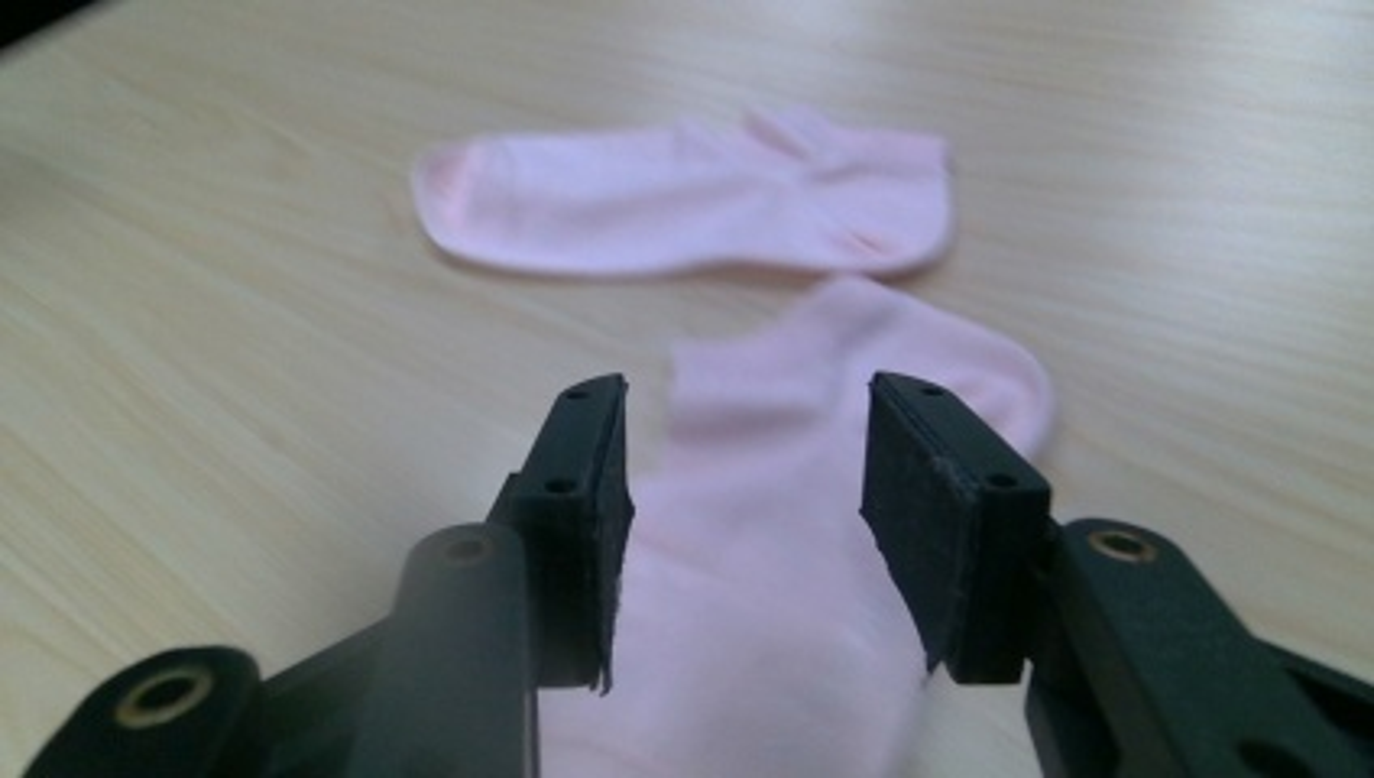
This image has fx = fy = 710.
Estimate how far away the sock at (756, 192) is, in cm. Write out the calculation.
True size ~ 20.0 cm
Edges: (416, 192), (947, 192)
Size in pixels = 947 - 416 = 531 px
Depth = focal length * true size / size in pixels = 710 * 20.0 / 531 = 26.7 cm
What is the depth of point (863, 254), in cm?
22.5
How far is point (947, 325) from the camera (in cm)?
20.3
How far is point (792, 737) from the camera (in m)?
0.145
